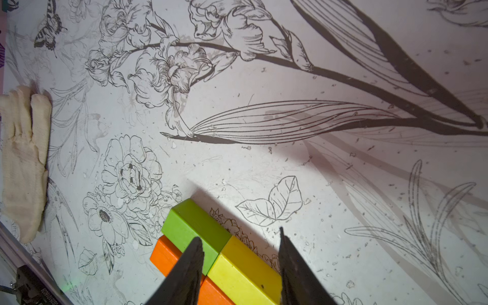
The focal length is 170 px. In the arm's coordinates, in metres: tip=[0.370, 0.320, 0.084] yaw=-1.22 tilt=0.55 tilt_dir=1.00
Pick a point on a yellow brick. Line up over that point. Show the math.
Yellow brick: at (239, 272)
Going straight down, the gripper lands at: (267, 203)
Gap right in the picture ≈ -0.017 m
Gap up in the picture ≈ -0.049 m
Picture right, in the arm's axes = (cos(yaw), sin(yaw)) = (cos(-1.22), sin(-1.22)) = (0.344, -0.939)
Picture up, in the arm's axes = (-sin(yaw), cos(yaw)) = (0.939, 0.344)
Move = gap right × picture right + gap up × picture up = -0.017 × (0.344, -0.939) + (-0.049) × (0.939, 0.344) = (-0.052, -0.001) m
Goal = tip + move = (0.370, 0.320) + (-0.052, -0.001) = (0.318, 0.319) m
Distance to move = √((-0.052)² + (-0.001)²) = 0.052 m
Lined up already (within 0.02 m)? 0.052 ≥ 0.02, so no
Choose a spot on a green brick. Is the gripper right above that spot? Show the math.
Green brick: at (188, 223)
Going straight down, the gripper lands at: (267, 203)
Gap right in the picture ≈ -0.069 m
Gap up in the picture ≈ -0.017 m
Picture right, in the arm's axes = (cos(yaw), sin(yaw)) = (cos(-1.22), sin(-1.22)) = (0.344, -0.939)
Picture up, in the arm's axes = (-sin(yaw), cos(yaw)) = (0.939, 0.344)
Move = gap right × picture right + gap up × picture up = -0.069 × (0.344, -0.939) + (-0.017) × (0.939, 0.344) = (-0.040, 0.059) m
Goal = tip + move = (0.370, 0.320) + (-0.040, 0.059) = (0.330, 0.379) m
Distance to move = √((-0.040)² + 0.059²) = 0.071 m
Lined up (within 0.02 m)? 0.071 ≥ 0.02, so no
